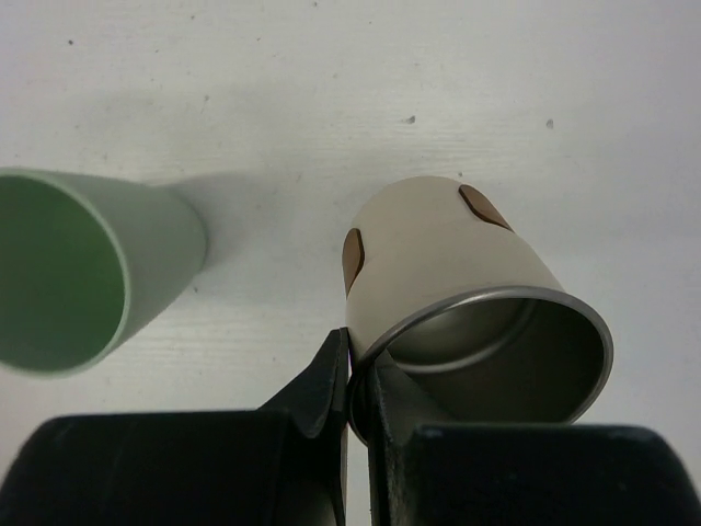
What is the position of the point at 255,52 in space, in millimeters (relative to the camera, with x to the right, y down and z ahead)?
(-56, -119, 233)

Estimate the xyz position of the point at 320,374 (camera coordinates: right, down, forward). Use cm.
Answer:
(-0.9, 2.3, 9.6)

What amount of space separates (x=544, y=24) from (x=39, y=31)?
27.4 cm

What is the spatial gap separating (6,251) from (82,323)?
43 millimetres

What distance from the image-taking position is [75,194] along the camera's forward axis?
5.76 inches

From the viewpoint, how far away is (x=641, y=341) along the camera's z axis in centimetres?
26.2

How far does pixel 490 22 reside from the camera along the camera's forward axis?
0.226m

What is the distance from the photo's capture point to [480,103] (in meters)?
0.235

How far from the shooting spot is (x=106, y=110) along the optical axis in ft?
0.795

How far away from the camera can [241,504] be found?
0.030m

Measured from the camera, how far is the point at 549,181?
243 millimetres

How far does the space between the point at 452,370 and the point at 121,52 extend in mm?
242

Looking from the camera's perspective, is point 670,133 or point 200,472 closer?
point 200,472

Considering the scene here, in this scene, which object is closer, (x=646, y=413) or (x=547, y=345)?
(x=547, y=345)

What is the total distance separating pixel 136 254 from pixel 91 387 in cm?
17.7

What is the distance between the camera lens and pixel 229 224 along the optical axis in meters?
0.254

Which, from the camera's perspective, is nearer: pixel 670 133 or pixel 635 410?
pixel 670 133

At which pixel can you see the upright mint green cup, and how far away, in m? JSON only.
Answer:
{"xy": [78, 273], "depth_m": 0.215}
